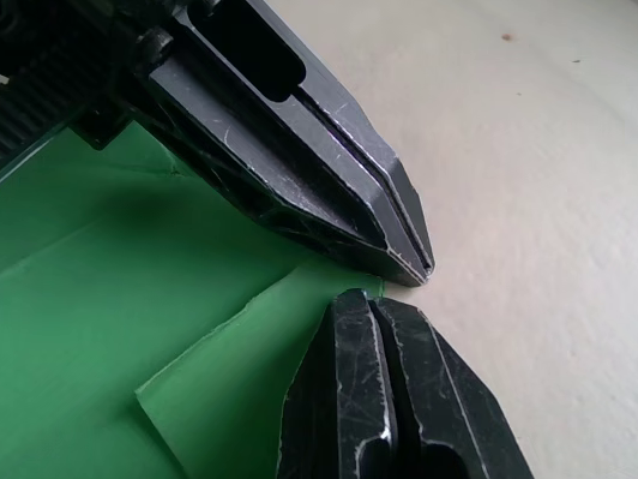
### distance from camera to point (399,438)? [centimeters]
6.0 cm.

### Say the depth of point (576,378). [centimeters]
9.6 cm.

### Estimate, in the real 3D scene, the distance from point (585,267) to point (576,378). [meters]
0.028 m.

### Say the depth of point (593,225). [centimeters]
11.6 cm.

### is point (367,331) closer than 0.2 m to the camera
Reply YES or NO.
YES.

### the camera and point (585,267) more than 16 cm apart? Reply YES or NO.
NO.

